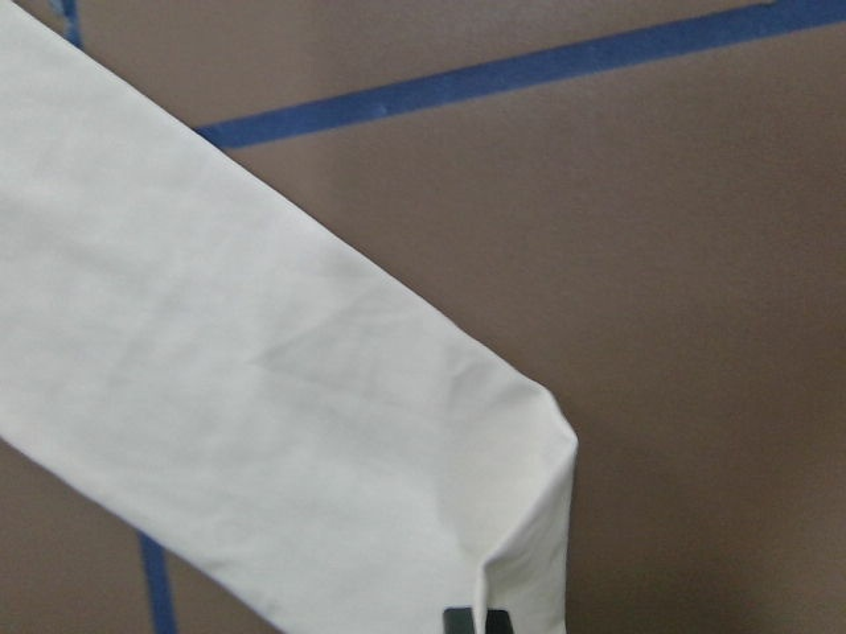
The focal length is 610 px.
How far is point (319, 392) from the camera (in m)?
0.206
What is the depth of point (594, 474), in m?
0.192
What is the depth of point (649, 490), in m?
0.189
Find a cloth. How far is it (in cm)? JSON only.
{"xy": [216, 369], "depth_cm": 21.3}
